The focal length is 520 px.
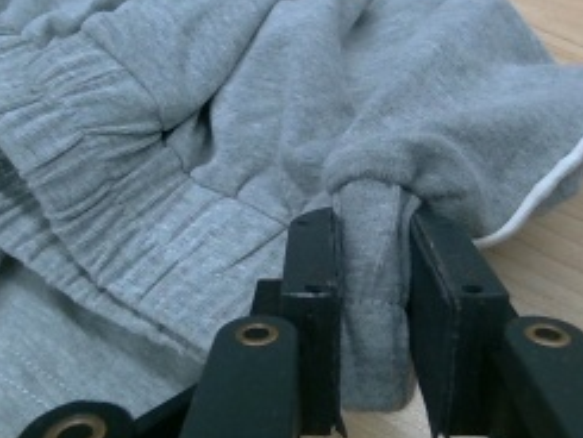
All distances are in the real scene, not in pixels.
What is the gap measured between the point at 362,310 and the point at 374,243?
13mm

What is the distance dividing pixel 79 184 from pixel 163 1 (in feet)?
0.255

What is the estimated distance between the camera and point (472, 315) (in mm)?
72

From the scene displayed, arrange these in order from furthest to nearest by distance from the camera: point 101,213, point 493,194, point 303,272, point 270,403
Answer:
point 101,213 > point 493,194 > point 303,272 > point 270,403

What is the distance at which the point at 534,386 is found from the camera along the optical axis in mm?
58

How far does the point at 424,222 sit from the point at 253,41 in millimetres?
98

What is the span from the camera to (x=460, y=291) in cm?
7.3

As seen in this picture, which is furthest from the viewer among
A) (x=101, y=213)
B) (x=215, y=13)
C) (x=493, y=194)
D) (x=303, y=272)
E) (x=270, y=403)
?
(x=215, y=13)

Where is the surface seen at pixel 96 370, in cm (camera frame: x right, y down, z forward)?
(-5.1, 4.0, 13.8)

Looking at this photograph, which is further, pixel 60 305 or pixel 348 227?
pixel 60 305

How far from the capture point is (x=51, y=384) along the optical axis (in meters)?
0.138

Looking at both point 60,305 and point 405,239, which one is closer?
point 405,239

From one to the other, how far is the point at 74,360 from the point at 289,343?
94 mm

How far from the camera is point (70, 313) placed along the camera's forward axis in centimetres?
14.4

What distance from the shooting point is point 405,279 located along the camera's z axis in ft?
0.317

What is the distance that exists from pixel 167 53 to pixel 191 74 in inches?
0.47

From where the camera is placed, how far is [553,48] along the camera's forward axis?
211 mm

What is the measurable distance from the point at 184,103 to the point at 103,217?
43 millimetres

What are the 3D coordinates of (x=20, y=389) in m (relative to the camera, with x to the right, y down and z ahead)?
(-0.071, 0.044, 0.139)

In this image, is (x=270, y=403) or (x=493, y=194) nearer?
(x=270, y=403)

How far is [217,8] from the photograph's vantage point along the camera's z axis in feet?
0.570

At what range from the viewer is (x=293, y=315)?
0.248ft

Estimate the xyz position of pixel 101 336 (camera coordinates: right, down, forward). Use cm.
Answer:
(-5.1, 3.2, 14.2)
